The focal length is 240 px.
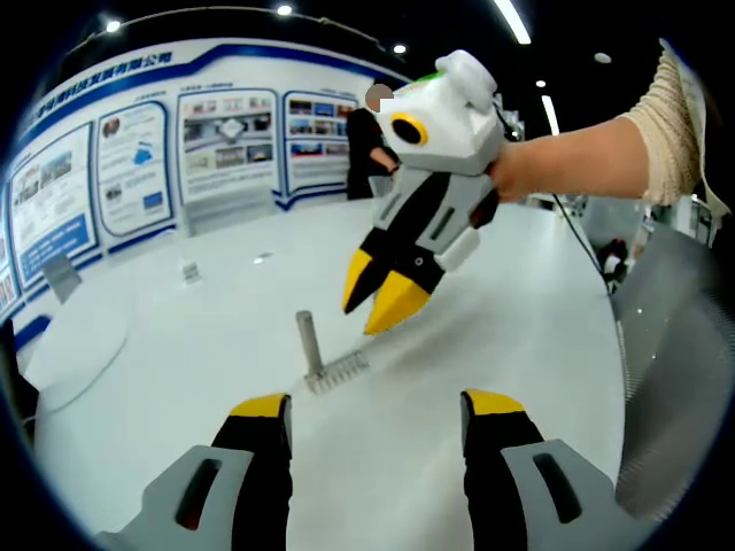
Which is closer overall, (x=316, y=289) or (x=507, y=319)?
(x=507, y=319)

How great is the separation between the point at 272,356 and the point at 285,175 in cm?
223.3

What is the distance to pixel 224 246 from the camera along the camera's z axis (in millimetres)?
574

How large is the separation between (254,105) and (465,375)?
2.404m

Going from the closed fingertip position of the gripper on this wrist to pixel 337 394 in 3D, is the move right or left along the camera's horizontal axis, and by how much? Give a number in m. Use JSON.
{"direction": "left", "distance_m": 0.030}

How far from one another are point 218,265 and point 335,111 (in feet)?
8.021

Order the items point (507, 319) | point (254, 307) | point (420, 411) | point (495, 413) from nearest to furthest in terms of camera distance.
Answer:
1. point (495, 413)
2. point (420, 411)
3. point (507, 319)
4. point (254, 307)

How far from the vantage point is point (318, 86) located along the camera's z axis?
1869 mm

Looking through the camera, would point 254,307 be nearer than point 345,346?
No

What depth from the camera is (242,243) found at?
57.6cm

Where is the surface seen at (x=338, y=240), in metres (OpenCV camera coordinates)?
(-0.078, -0.094, 0.547)

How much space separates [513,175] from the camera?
15.3cm

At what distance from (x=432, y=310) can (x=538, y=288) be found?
0.183 m

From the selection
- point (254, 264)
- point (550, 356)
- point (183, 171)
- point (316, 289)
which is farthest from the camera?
point (183, 171)

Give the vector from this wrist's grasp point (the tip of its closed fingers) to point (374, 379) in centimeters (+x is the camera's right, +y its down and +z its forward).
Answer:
(-0.2, 1.8, 6.5)

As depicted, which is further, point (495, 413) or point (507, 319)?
point (507, 319)

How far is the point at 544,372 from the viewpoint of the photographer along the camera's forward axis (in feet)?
0.537

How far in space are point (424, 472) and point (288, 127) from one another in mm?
2486

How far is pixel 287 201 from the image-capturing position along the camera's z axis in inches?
84.26

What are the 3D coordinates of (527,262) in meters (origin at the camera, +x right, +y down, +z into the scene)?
(0.299, -0.037, 0.401)

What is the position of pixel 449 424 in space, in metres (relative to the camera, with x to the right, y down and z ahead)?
(0.052, 0.095, 0.137)

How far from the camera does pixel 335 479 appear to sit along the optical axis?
0.105 metres

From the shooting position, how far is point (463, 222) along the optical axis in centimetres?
13.9

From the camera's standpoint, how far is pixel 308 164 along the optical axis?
2.153m

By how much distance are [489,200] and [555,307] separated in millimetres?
215

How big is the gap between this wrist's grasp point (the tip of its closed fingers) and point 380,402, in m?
0.052

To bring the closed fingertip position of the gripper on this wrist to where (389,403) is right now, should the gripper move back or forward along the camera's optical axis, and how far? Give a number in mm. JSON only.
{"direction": "forward", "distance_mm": 42}
